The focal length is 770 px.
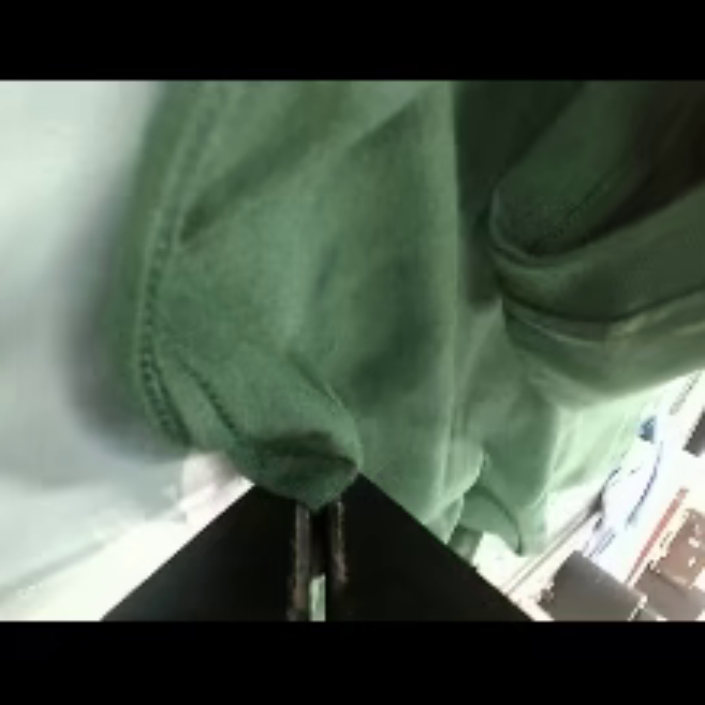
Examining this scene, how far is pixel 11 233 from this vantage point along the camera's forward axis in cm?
9.0

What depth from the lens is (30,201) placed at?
0.294ft

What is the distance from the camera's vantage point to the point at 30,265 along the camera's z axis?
94 mm

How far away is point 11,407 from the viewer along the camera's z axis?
0.338 feet

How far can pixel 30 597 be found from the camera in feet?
0.416

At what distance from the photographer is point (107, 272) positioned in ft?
0.340

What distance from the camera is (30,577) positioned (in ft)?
0.407

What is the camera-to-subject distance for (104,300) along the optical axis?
106 millimetres

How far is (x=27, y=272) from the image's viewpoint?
0.309 ft
